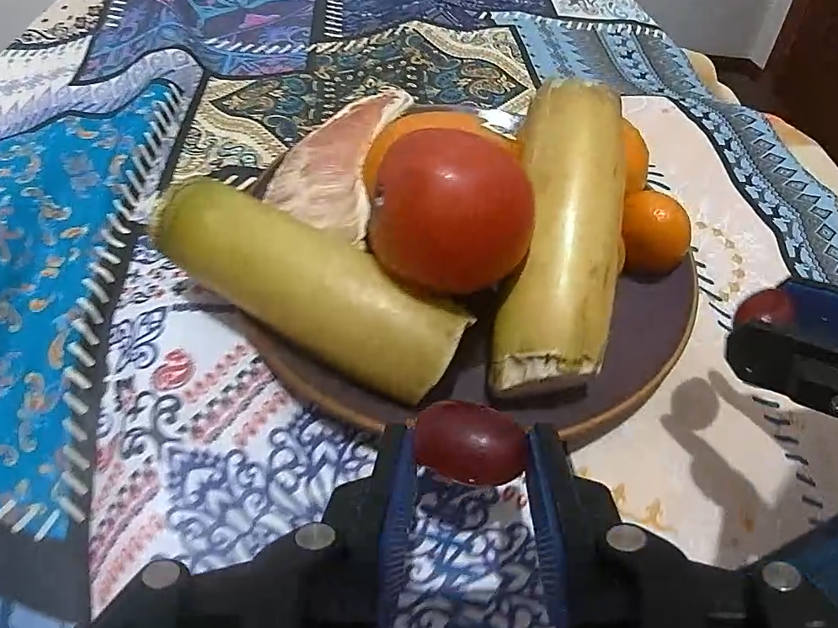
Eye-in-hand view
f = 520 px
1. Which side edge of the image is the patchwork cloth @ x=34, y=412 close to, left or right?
left
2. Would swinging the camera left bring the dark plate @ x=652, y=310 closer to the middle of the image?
no
